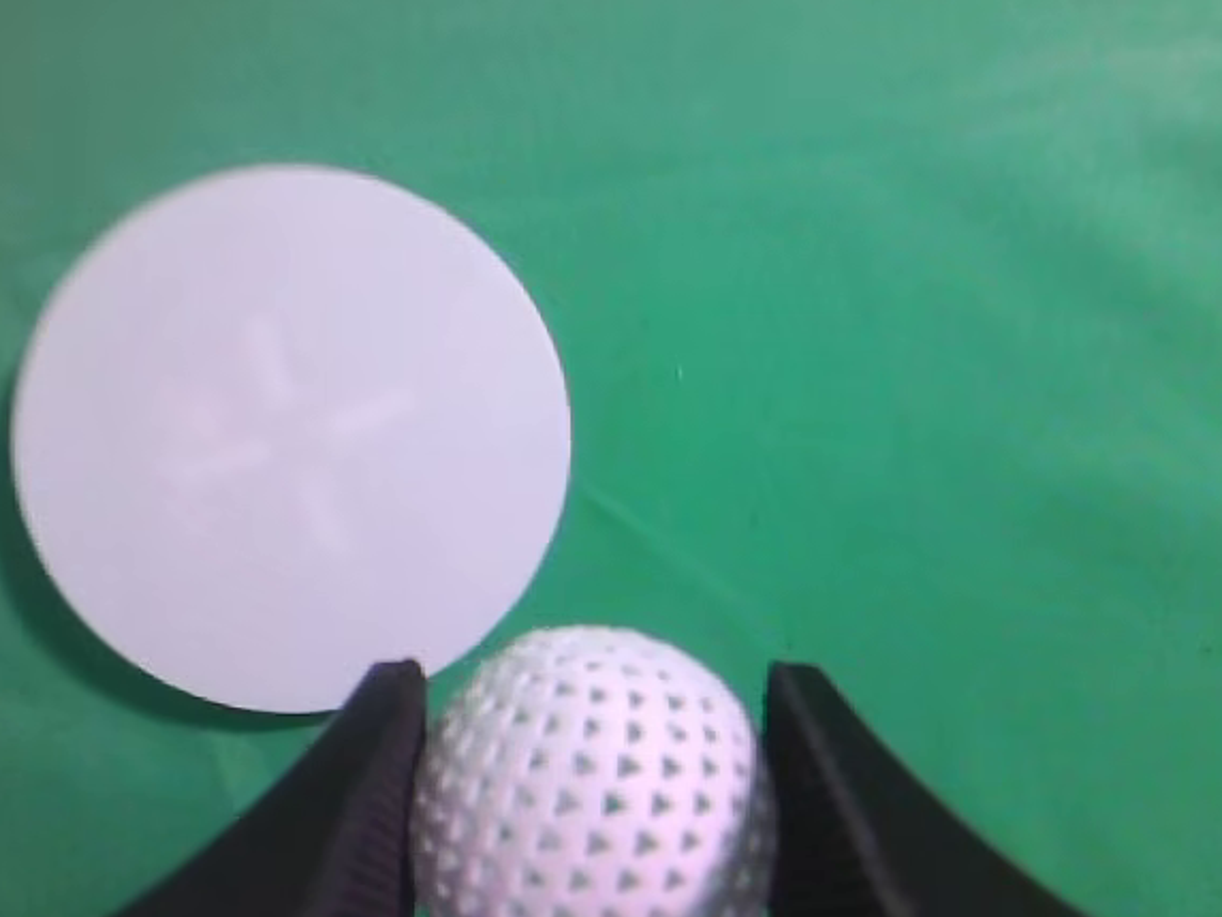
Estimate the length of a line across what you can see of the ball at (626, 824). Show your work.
Actual span: about 3.4 cm
Opposite edges: (417, 824), (770, 824)
Apparent span = 770 - 417 = 353 px
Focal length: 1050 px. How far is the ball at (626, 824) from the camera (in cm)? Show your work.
Distance = focal length * actual span / apparent span = 1050 * 3.4 / 353 = 10.1 cm
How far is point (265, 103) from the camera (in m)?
0.264
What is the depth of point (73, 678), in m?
0.268
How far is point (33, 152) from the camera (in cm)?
27.1
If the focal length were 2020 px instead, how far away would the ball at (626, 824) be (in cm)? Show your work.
Distance = focal length * actual span / apparent span = 2020 * 3.4 / 353 = 19.5 cm
